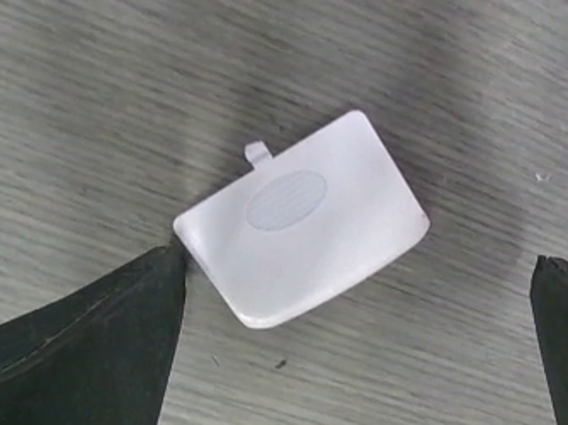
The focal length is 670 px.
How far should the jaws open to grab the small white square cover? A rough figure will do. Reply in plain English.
To grasp the small white square cover, the gripper must open about 5 centimetres.

